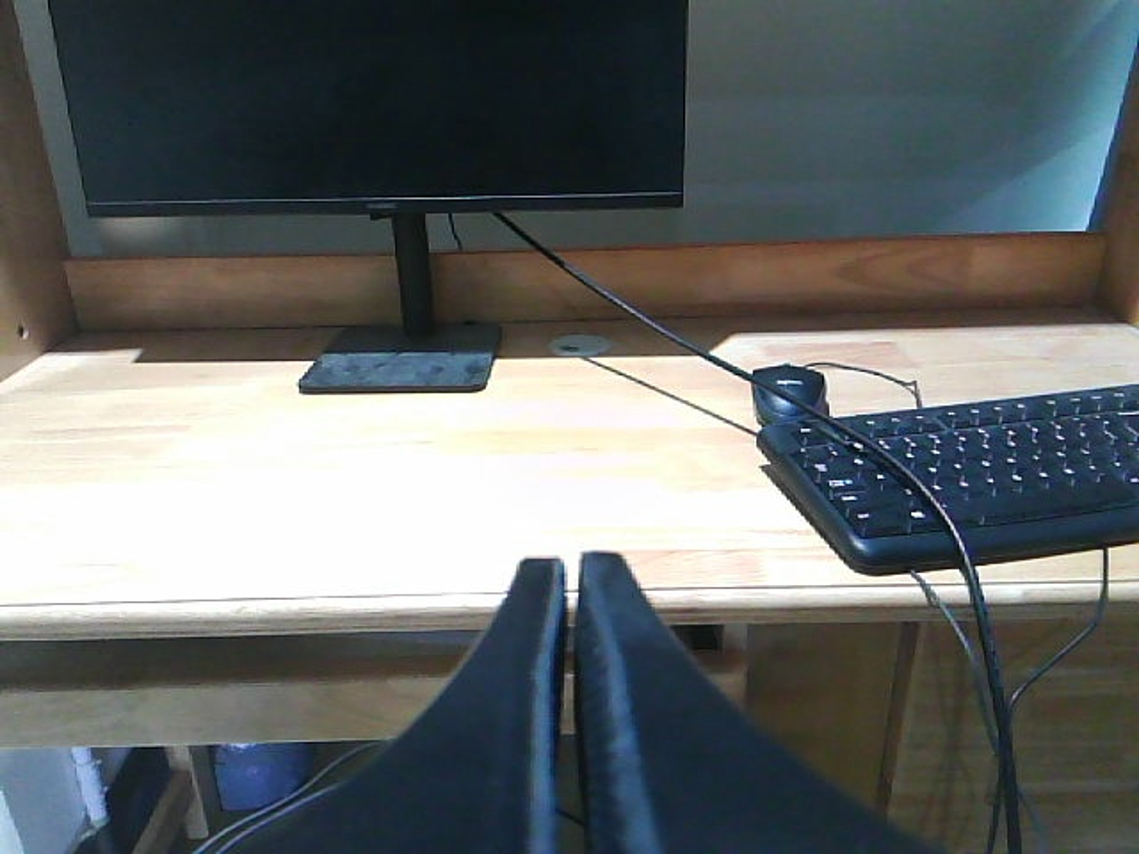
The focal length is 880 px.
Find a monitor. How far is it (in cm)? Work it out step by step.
Pixel: (365, 98)
Edge pixels: (86, 195), (680, 195)
Apparent size = 680 − 86 = 594 px
Real size ≈ 53.2 cm
Depth = focal length × real size / apparent size = 880 × 53.2 / 594 = 78.8 cm
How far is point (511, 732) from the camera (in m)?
0.075
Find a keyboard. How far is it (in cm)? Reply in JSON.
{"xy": [979, 470], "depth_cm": 58.1}
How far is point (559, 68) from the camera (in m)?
0.761
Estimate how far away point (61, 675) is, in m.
0.547
